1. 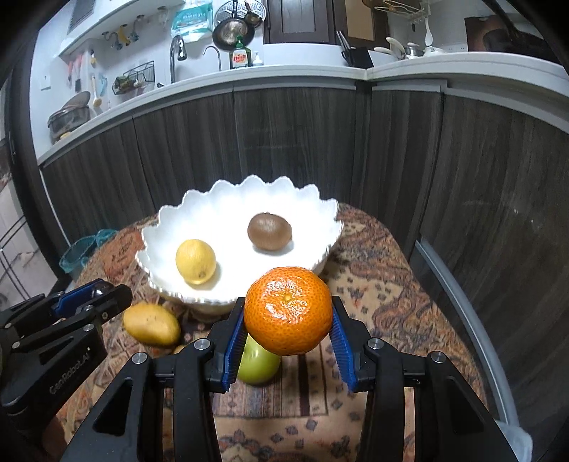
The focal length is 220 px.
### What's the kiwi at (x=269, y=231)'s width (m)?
0.064

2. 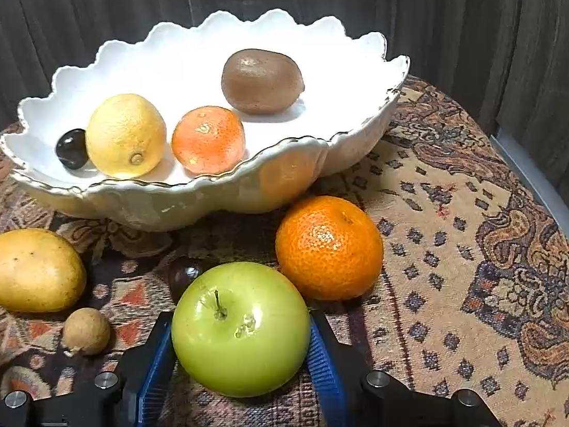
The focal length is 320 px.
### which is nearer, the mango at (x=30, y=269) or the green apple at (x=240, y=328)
green apple

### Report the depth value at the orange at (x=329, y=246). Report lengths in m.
0.117

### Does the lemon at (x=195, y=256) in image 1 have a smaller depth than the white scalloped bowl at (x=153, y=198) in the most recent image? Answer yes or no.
no

